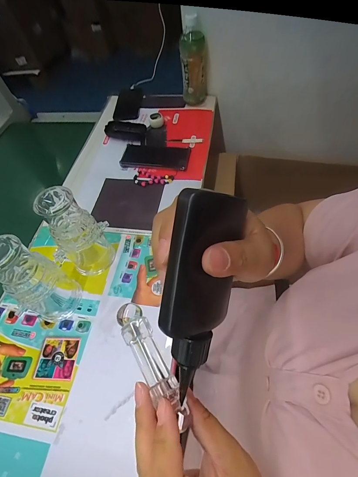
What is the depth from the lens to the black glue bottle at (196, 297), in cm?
16.8
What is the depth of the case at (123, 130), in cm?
70.1
